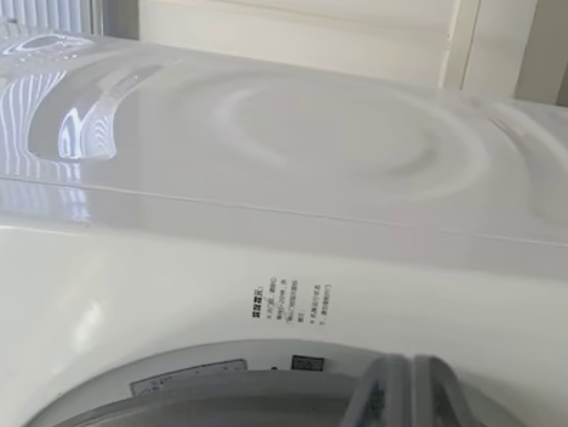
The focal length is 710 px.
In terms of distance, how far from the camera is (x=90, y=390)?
43.3cm

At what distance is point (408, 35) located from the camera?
42.20 inches

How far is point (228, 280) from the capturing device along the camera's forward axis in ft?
1.318

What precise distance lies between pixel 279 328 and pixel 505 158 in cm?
24.4

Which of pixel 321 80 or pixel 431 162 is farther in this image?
pixel 321 80

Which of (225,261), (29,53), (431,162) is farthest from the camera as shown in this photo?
(29,53)

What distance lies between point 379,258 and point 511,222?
106 mm

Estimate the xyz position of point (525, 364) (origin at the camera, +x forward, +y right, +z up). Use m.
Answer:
(0.410, 0.148, -0.093)

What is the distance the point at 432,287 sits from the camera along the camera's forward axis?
391 millimetres

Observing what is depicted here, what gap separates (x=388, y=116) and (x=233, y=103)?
12.8 centimetres

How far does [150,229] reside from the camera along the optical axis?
401mm

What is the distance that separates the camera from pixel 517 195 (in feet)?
1.576

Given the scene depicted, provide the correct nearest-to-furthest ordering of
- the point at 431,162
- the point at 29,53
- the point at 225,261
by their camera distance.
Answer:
the point at 225,261, the point at 431,162, the point at 29,53

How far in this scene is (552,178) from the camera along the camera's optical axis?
1.684 ft

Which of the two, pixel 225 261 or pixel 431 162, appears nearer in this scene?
pixel 225 261

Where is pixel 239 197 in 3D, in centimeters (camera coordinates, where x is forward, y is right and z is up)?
(44.1, -2.6, 0.9)

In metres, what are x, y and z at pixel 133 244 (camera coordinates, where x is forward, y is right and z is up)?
(0.398, -0.080, -0.018)

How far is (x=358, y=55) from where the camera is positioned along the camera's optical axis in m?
1.118

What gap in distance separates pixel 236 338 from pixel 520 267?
0.172 metres

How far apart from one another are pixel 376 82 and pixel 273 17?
488 millimetres

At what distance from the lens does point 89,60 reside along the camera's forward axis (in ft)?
2.103

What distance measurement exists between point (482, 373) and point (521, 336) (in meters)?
0.035
